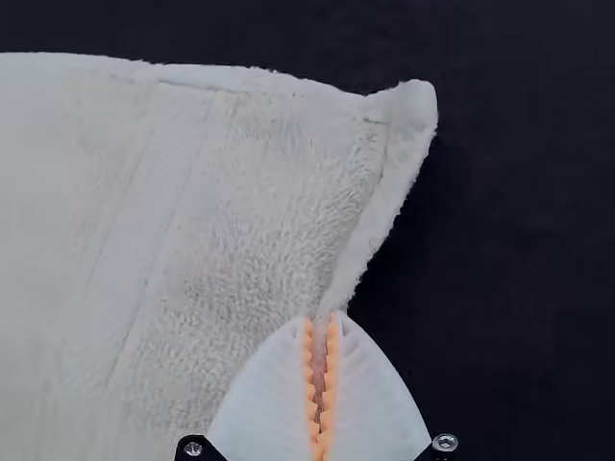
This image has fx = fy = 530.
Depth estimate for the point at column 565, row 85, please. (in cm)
14.6 centimeters, roughly.
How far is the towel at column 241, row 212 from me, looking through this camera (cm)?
About 14.7 centimeters from the camera.
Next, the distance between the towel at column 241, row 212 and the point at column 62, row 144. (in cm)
Approximately 7.8 centimeters.
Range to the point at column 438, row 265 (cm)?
I'd say 13.3 centimeters.
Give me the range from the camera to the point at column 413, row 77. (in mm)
Looks like 153 millimeters.
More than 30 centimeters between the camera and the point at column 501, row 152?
No
